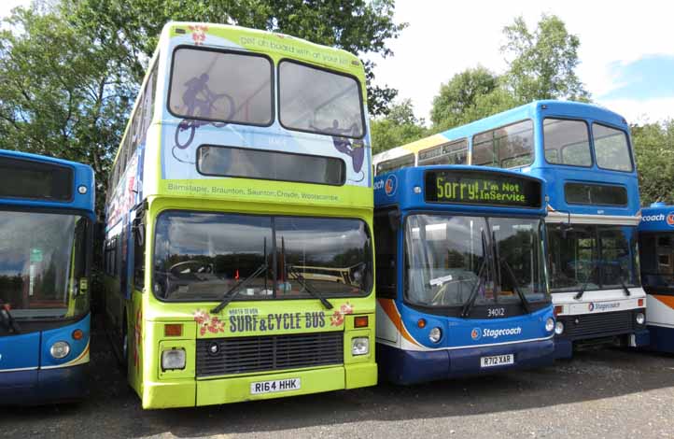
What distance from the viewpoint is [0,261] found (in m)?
5.56

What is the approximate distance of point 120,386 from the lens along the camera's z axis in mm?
7551

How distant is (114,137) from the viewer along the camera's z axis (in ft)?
65.7

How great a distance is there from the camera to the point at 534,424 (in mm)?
5930

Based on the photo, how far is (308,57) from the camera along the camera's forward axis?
668 cm

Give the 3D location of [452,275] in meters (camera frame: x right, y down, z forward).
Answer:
(1.45, 0.70, 6.88)

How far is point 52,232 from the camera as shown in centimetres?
585

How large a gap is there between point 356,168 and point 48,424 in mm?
4413

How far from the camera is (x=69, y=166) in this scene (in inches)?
241

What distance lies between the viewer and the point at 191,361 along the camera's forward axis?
5539 mm

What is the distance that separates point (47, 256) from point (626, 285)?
8859 millimetres

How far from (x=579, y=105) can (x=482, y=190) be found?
12.4ft

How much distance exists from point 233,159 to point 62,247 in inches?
81.2

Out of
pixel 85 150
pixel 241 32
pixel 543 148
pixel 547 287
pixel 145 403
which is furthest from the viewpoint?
pixel 85 150

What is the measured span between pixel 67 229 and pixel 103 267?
29.1ft

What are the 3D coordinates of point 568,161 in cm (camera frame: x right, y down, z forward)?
(396, -100, 934)

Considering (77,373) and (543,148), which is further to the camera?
(543,148)

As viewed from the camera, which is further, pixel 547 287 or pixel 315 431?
pixel 547 287

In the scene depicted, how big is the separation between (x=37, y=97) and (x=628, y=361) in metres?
19.0

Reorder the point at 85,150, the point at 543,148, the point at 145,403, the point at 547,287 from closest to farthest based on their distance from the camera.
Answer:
the point at 145,403 < the point at 547,287 < the point at 543,148 < the point at 85,150

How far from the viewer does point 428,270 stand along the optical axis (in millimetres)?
6805

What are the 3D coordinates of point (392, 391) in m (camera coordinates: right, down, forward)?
(0.75, 2.33, 7.39)
